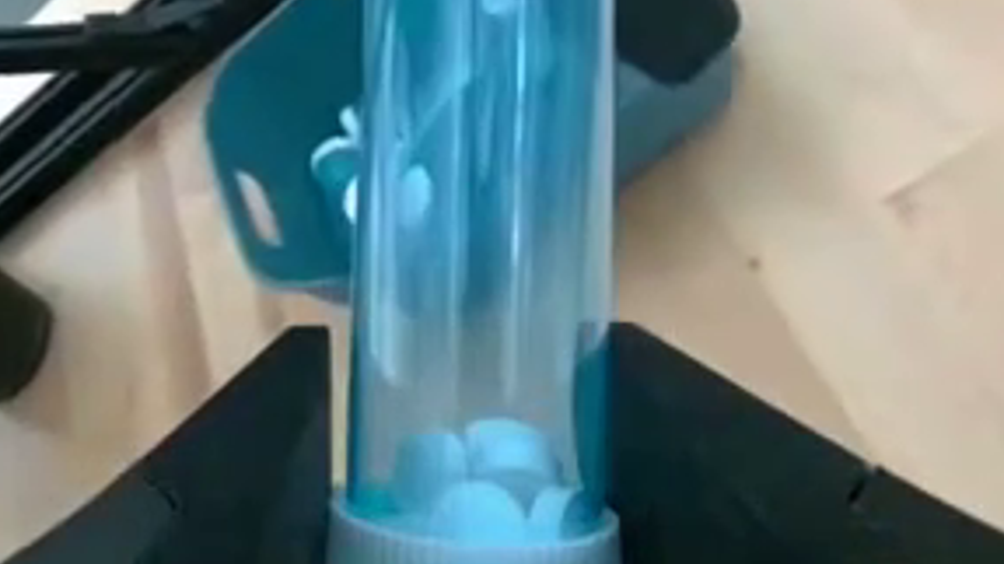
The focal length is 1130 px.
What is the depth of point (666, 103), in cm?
40.7
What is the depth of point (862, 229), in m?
0.372
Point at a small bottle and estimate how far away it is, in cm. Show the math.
Location: (474, 530)
Opposite edges: (358, 238), (610, 238)
Apparent span = 610 - 358 = 252 px
Actual span ≈ 2.1 cm
Depth = focal length * actual span / apparent span = 1130 * 2.1 / 252 = 9.4 cm
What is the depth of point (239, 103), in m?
0.495
